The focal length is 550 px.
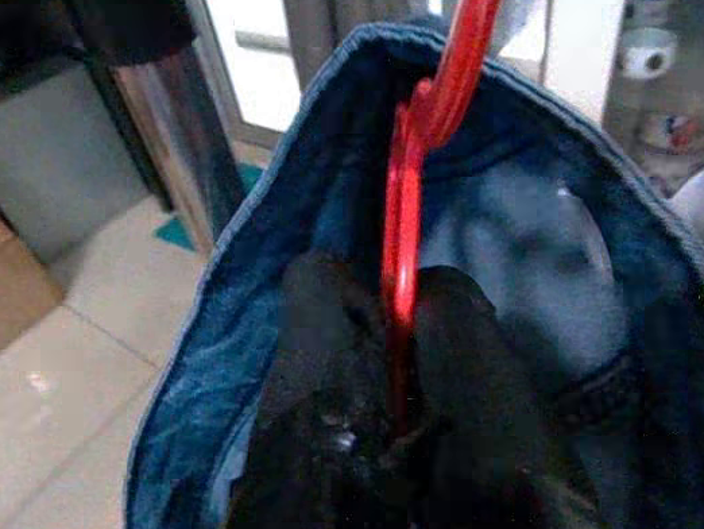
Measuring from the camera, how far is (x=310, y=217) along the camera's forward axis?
0.12 meters

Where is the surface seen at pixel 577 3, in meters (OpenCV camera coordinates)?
(0.204, -0.236, 0.484)

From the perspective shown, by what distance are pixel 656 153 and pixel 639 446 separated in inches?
27.51

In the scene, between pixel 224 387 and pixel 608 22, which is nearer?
pixel 224 387

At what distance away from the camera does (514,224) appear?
0.12 metres

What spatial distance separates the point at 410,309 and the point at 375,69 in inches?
1.77

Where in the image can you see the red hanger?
(409, 201)

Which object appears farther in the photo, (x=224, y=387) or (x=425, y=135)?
(x=224, y=387)

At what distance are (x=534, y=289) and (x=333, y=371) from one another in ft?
0.25

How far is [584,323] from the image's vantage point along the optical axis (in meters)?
0.12

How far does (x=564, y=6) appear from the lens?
491 mm

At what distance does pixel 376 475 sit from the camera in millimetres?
59

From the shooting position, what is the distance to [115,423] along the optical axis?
3.202ft

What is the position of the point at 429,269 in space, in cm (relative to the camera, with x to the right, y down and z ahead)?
(1.2, 0.1, 8.3)

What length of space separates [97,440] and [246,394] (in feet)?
3.08

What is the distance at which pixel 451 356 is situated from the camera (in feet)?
0.22

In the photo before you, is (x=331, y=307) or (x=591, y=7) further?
(x=591, y=7)

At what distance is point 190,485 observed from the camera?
0.539 ft
